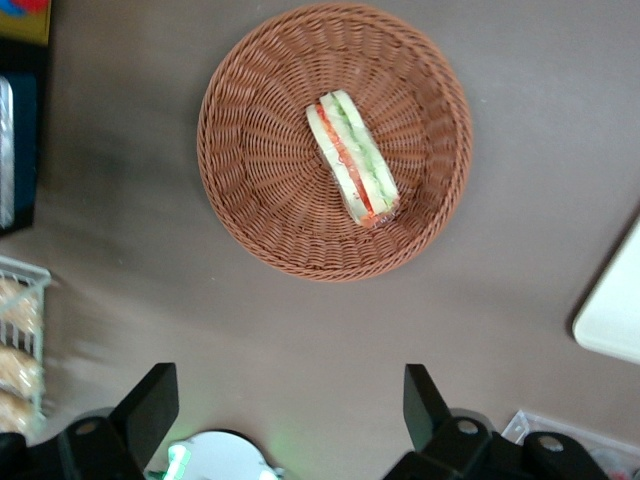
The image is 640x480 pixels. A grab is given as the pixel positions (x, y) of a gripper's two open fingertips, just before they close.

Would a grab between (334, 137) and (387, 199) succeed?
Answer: No

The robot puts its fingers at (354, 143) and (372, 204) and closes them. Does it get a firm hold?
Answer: No

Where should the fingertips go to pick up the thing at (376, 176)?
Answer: [[330, 181], [387, 146]]

